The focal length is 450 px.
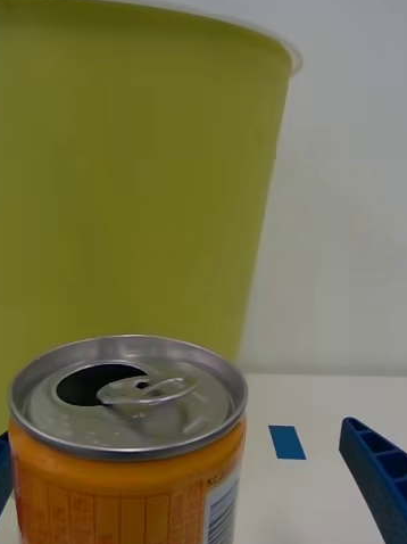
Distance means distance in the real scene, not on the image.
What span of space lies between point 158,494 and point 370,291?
0.347 meters

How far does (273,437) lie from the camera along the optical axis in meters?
0.302

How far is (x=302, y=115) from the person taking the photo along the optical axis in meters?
0.340

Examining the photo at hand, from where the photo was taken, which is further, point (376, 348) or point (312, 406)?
point (376, 348)

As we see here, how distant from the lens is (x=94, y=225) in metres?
0.172

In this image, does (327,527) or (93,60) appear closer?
(93,60)

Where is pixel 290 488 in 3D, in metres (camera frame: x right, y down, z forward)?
(0.051, 0.127, 0.254)

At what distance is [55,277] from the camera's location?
7.00 inches

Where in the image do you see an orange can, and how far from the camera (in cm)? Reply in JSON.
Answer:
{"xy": [130, 500], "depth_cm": 7.6}

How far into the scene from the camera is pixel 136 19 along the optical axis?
14.7cm

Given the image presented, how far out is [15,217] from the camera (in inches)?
6.70

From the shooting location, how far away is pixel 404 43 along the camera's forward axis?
33.0cm

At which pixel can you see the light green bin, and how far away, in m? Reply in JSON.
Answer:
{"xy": [96, 192], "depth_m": 0.167}

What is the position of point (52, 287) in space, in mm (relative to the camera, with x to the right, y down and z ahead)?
(-61, 6, 179)

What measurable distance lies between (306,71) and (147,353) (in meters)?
0.283

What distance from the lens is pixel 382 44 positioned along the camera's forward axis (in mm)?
329

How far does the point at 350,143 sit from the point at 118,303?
246 mm

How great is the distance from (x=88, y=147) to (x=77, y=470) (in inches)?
4.64
